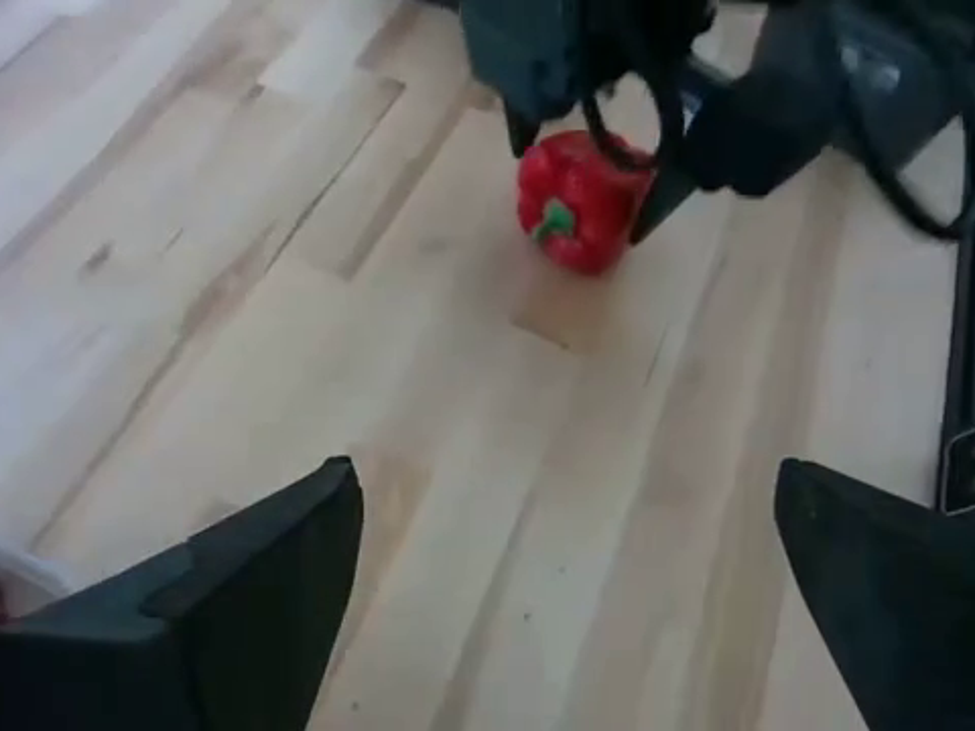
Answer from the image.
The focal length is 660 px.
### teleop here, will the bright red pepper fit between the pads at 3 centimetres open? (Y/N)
N.

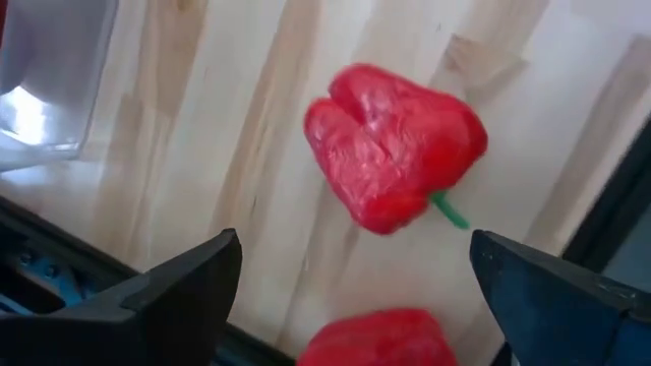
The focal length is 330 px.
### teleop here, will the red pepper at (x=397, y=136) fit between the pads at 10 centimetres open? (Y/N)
Y.

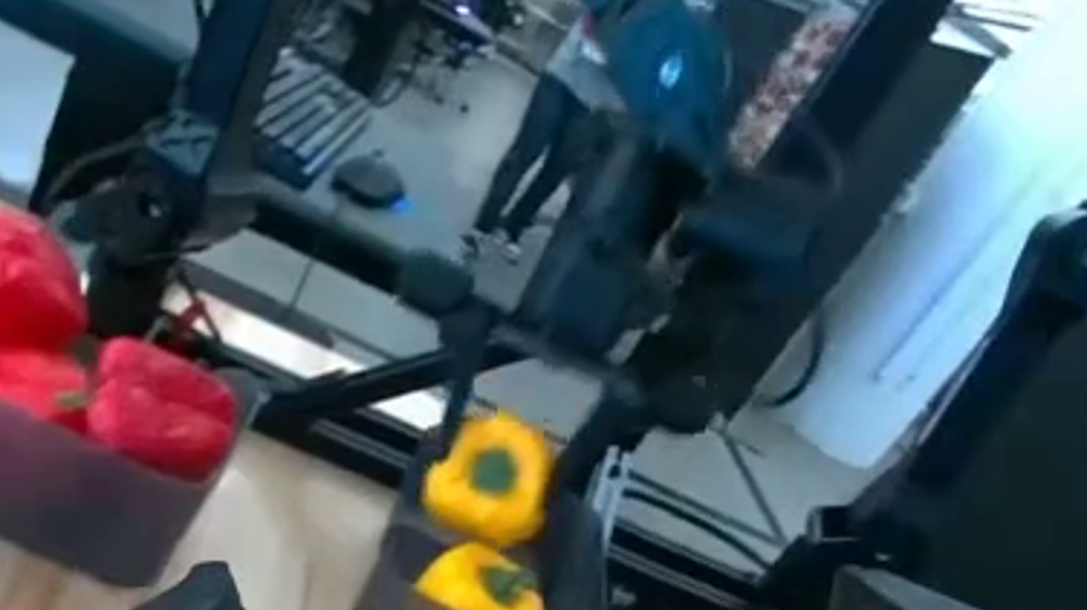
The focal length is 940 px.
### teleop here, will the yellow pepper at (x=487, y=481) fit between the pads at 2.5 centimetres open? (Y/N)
N.

